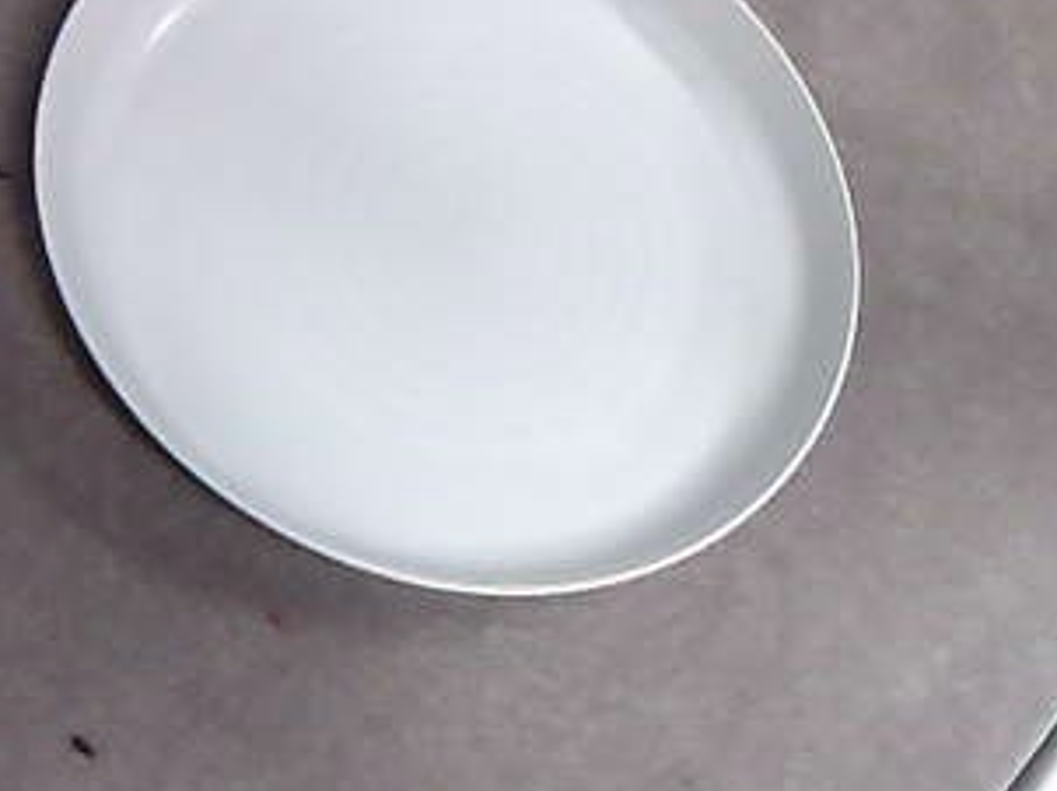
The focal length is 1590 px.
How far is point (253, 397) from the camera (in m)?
0.338
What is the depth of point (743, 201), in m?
0.407
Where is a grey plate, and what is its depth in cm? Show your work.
Location: (449, 211)
Endpoints: (61, 25), (831, 410)
Size in pixels = √((831 - 61)² + (410 - 25)²) = 861 px
True size ≈ 18.8 cm
Depth = focal length · true size / size in pixels = 1590 · 18.8 / 861 = 34.7 cm
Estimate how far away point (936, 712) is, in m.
0.386
